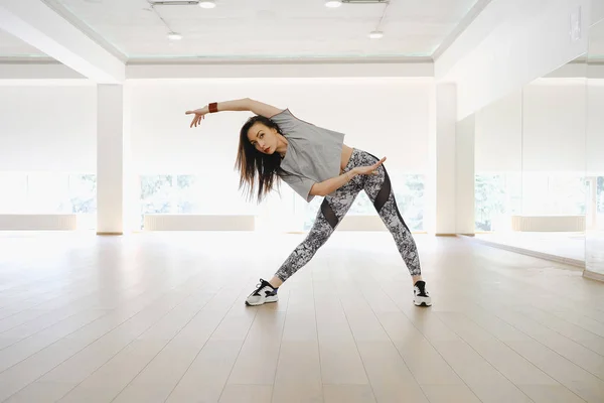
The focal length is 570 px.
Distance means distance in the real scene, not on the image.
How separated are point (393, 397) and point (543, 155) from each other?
5416 millimetres

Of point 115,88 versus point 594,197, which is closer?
point 594,197

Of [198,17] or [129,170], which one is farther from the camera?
[129,170]

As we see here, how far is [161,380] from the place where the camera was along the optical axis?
175cm

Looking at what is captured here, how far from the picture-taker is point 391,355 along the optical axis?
2.06 meters

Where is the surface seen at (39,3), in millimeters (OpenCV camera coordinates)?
(-3289, -2481, 7160)

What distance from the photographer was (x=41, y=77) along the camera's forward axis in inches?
403

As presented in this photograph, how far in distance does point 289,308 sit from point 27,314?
51.9 inches

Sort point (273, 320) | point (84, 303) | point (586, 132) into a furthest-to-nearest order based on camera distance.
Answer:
point (586, 132), point (84, 303), point (273, 320)

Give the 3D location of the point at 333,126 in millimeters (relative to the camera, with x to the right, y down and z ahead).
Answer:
(608, -1437, 10938)

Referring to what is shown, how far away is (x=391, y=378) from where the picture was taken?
1771mm

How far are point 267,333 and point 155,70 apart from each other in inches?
346

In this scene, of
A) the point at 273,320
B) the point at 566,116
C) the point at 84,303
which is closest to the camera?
the point at 273,320

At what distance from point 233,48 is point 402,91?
3401mm

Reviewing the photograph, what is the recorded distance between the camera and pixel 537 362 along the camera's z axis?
197cm

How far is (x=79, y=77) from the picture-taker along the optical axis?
33.7 ft

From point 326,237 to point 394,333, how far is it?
927mm

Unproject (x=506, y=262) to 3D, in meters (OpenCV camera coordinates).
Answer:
(2.05, 0.61, 5.71)

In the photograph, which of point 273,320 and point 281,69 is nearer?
point 273,320

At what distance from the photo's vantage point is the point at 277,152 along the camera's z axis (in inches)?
115

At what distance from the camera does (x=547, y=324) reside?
2619 millimetres

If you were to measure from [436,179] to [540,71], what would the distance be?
377cm

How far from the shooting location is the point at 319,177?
288 centimetres
